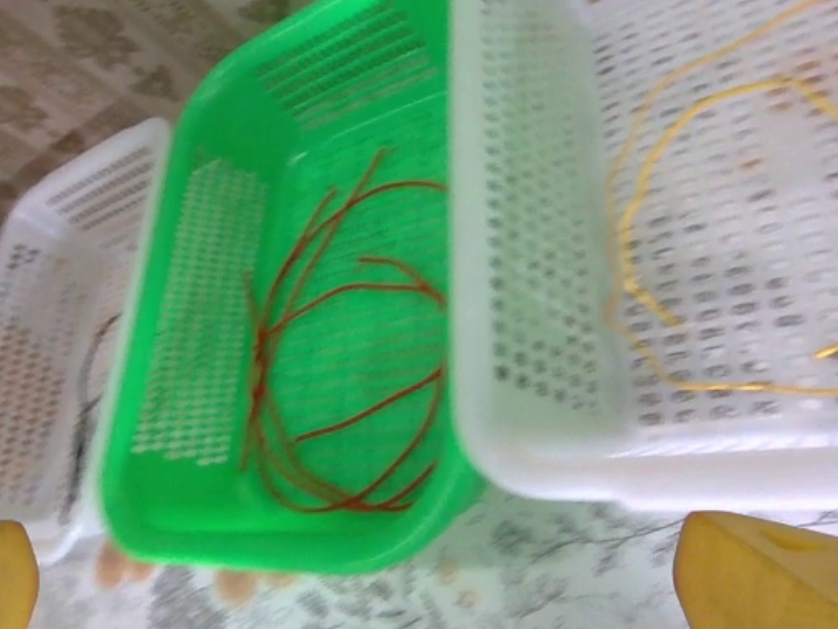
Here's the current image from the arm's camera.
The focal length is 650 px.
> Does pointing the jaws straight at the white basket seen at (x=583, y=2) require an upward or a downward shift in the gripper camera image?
Up.
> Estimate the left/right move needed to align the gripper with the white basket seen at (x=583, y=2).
5.9 in to the right.
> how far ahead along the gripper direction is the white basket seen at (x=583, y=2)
14.8 in.
